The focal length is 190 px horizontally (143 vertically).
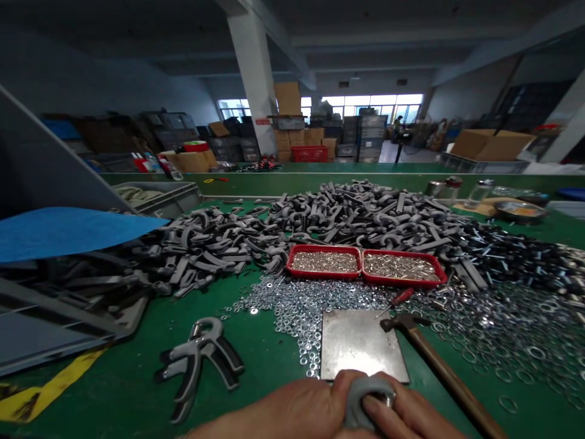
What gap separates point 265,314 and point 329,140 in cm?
451.3

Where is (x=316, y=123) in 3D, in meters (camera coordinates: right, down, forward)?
(0.955, -4.710, 7.186)

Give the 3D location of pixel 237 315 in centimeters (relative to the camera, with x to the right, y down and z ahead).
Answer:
(-12.5, 30.0, 45.5)

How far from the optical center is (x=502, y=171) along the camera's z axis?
130.7 centimetres

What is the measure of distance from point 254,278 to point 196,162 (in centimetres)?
165.2

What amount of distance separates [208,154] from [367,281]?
197.6cm

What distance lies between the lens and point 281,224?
77.0cm

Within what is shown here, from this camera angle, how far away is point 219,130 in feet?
14.93

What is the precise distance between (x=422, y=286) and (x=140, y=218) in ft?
2.60

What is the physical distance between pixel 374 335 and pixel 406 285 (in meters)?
0.17

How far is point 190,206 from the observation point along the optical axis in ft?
3.70

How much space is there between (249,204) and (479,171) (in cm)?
178.1

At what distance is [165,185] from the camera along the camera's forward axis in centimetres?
118.4

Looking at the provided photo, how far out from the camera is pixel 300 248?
1.867 ft

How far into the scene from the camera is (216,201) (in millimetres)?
1121

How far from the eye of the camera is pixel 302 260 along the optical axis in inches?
21.70

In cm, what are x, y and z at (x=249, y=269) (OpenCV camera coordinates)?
(-12.5, 20.4, 59.7)

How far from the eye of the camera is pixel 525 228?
63.0 cm
